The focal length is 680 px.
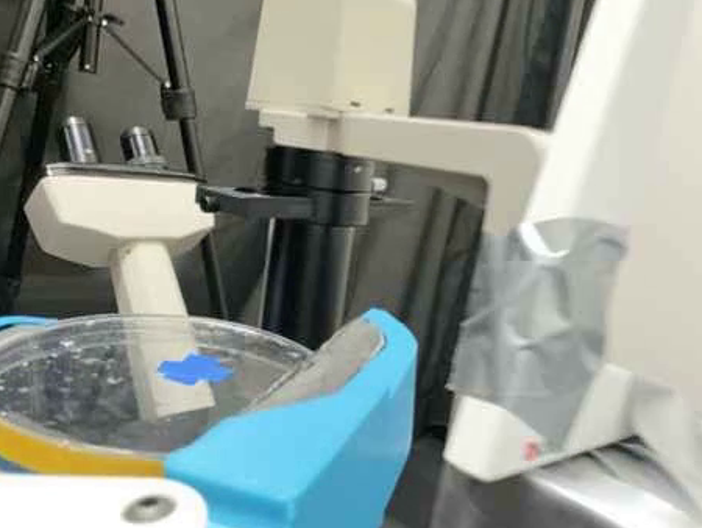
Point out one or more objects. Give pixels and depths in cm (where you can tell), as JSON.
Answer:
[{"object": "microscope", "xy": [120, 221], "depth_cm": 50.9}, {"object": "clear petri dish", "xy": [74, 392]}]

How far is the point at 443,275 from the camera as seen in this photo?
115.4 cm

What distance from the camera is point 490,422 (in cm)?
22.9

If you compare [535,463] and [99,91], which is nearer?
[535,463]

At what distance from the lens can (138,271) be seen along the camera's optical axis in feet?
1.67

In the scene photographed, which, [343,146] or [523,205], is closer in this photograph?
[523,205]

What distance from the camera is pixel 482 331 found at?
0.796 feet

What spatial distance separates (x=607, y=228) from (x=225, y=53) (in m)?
0.72

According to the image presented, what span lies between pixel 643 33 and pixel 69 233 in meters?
0.40

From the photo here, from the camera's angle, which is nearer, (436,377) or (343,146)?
(343,146)

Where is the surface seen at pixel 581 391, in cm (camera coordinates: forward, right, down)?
(24.6, 8.4, 4.6)

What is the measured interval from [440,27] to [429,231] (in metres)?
0.33

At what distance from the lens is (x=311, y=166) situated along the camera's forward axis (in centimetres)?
34.2

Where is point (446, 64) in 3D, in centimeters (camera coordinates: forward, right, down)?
(112.1, 15.9, -33.0)

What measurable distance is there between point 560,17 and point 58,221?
3.588ft

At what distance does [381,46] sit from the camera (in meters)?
0.33

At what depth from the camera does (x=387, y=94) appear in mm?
338

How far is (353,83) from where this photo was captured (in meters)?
0.32
